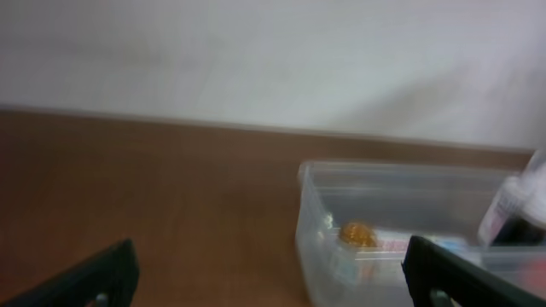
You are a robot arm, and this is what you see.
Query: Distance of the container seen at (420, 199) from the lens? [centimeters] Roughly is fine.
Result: ~37 cm.
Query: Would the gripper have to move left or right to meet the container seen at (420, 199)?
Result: Right.
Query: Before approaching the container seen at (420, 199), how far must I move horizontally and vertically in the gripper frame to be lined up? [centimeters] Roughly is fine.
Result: 19 cm to the right, 14 cm down.
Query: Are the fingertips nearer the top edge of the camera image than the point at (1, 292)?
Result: Yes.
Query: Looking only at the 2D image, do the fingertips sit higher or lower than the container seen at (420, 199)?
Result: Lower.
